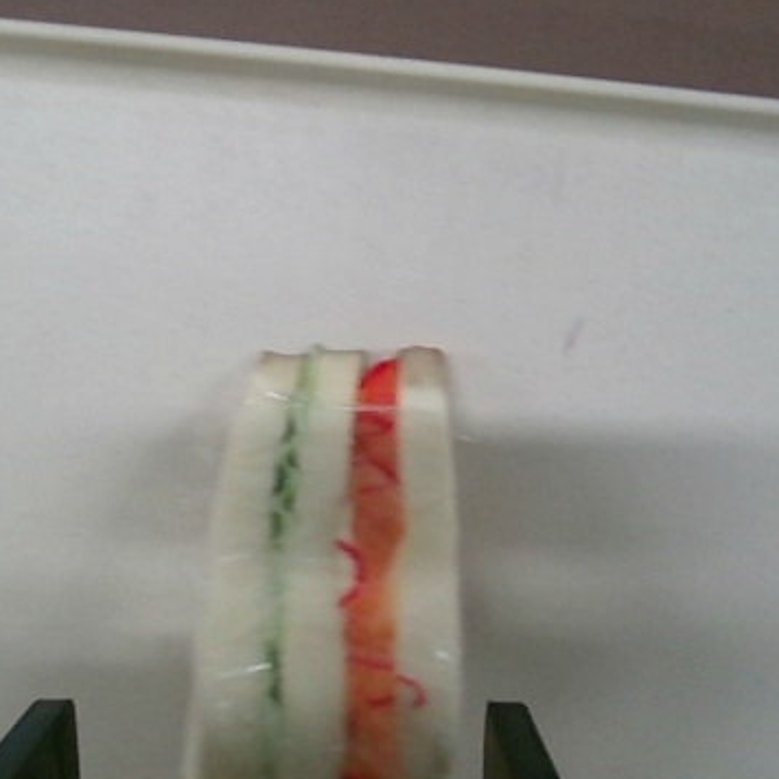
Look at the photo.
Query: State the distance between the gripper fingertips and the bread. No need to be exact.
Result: ~2 cm.
